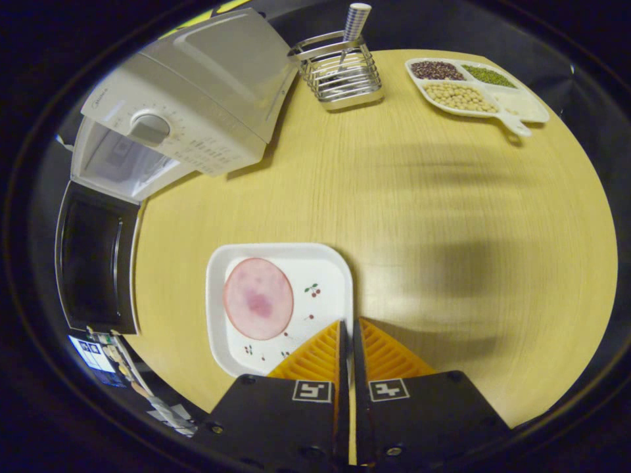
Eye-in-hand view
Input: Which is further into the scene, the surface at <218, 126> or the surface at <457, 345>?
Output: the surface at <218, 126>
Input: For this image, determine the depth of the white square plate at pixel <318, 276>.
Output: 166 mm
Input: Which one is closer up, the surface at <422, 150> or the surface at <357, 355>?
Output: the surface at <357, 355>
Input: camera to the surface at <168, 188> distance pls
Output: 340 mm
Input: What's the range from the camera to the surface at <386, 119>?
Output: 177 mm
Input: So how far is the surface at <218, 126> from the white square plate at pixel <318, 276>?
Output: 173 mm
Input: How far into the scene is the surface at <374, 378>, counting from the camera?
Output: 72 mm
